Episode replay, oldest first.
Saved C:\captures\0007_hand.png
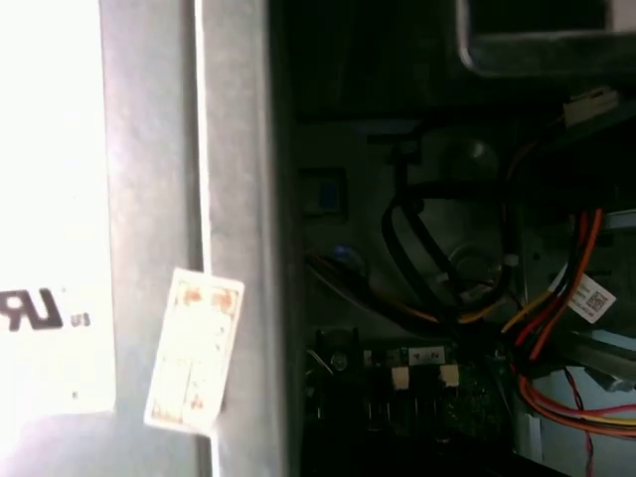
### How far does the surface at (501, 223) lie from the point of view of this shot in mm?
Around 175 mm

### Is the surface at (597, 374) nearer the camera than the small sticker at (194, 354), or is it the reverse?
The small sticker at (194, 354)

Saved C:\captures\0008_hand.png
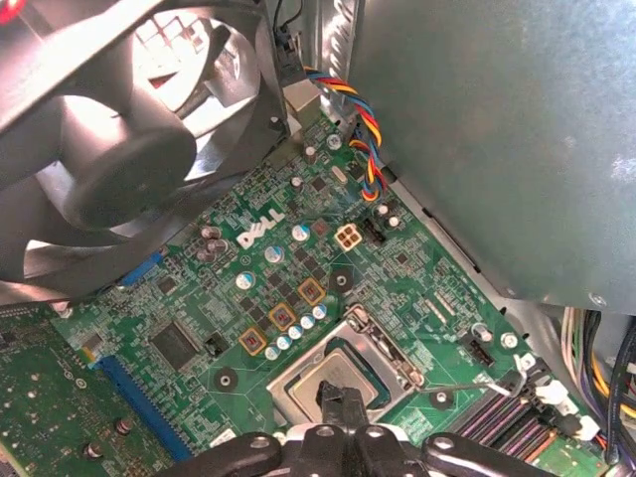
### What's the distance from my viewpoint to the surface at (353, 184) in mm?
Around 200 mm

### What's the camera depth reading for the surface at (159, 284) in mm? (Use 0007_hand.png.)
Around 38 mm

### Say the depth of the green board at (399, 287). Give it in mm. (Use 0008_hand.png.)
Around 196 mm

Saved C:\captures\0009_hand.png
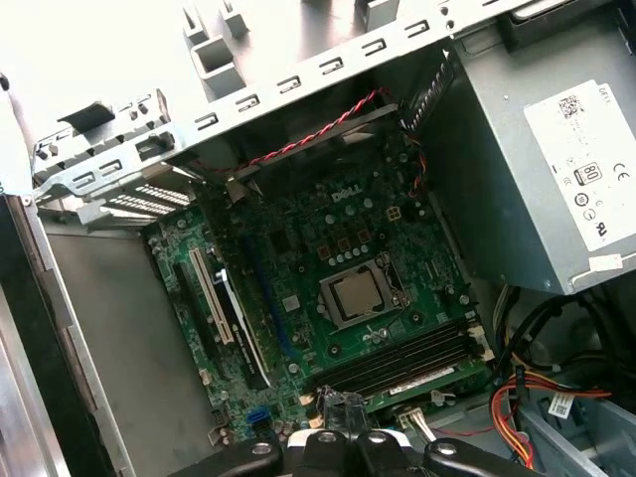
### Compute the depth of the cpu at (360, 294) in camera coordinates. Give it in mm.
Around 335 mm

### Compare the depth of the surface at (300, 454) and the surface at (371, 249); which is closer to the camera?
The surface at (300, 454)

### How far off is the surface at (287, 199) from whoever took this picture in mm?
Around 347 mm

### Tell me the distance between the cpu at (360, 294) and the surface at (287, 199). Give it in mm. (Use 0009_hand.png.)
Around 104 mm

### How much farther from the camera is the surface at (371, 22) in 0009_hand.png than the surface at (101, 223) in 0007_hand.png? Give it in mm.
301 mm

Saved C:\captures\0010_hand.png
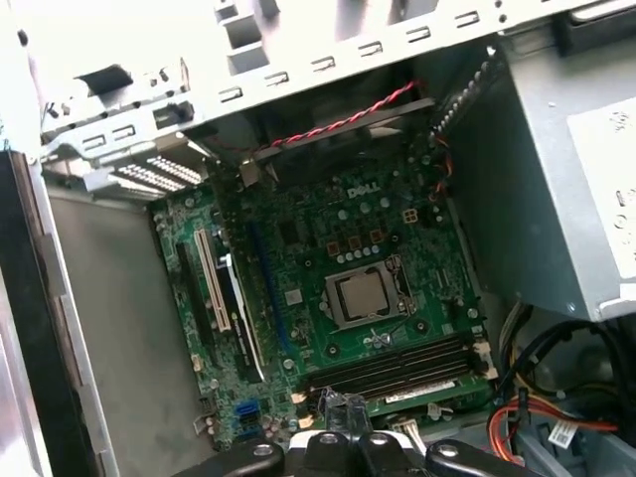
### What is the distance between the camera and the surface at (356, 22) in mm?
Around 345 mm

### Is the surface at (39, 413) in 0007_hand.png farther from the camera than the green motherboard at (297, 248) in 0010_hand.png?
No

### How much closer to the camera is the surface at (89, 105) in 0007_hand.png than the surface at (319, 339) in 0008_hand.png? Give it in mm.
153 mm

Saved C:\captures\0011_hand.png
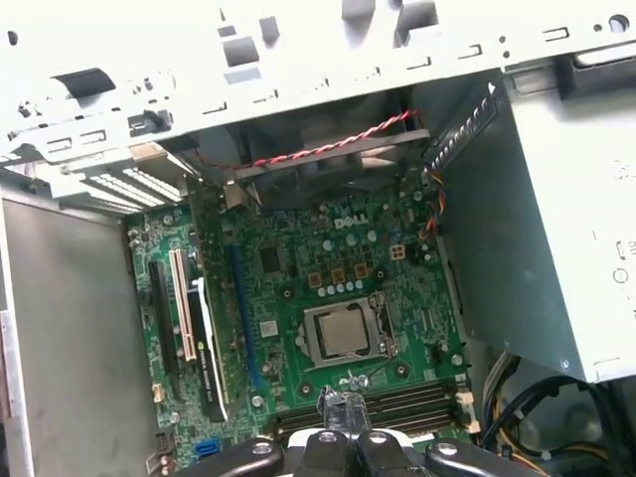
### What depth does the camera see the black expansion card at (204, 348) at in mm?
Around 241 mm

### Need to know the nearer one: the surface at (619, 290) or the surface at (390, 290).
The surface at (619, 290)

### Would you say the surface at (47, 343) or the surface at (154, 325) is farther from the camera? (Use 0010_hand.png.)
The surface at (154, 325)

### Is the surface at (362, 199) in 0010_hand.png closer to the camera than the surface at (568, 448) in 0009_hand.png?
No

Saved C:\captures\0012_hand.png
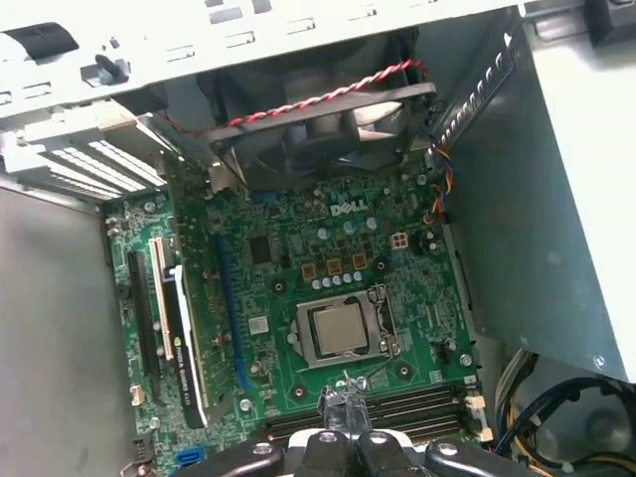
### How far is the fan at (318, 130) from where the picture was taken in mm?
Around 177 mm

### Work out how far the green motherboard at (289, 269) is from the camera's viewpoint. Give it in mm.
Around 286 mm

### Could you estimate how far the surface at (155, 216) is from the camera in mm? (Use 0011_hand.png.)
Around 324 mm

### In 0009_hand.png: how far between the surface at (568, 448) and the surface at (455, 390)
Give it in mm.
Around 92 mm

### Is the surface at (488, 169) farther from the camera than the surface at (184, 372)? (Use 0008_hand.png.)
No

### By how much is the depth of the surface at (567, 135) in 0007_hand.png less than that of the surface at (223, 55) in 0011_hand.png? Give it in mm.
154 mm

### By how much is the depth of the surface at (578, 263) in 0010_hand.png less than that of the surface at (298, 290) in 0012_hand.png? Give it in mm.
104 mm

